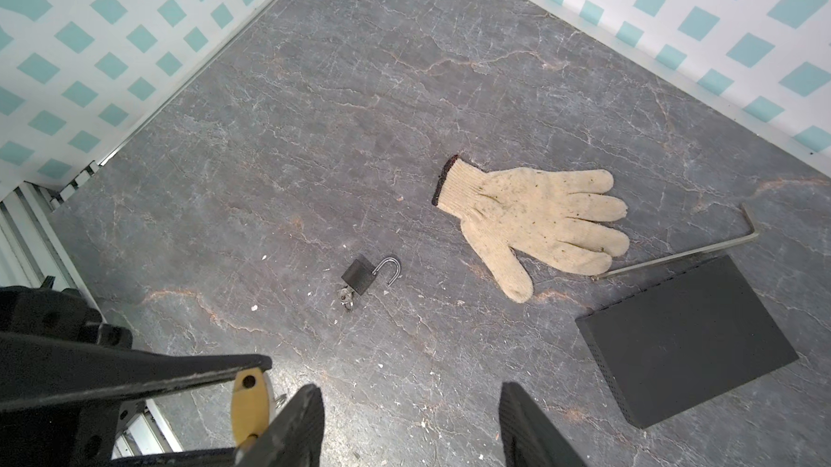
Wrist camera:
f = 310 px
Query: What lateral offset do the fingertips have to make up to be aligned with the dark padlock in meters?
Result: left by 0.058m
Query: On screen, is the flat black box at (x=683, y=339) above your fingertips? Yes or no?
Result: yes
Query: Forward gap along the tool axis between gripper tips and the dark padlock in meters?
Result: 0.247m
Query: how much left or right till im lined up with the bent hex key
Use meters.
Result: right by 0.292m
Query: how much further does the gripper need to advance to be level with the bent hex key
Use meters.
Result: 0.225m
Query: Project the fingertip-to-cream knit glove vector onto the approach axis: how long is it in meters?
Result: 0.271m
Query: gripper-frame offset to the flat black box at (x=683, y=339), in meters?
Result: right by 0.265m, down by 0.137m, forward by 0.160m
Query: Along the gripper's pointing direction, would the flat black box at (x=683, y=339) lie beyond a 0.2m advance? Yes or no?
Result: no
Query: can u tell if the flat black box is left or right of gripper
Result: right
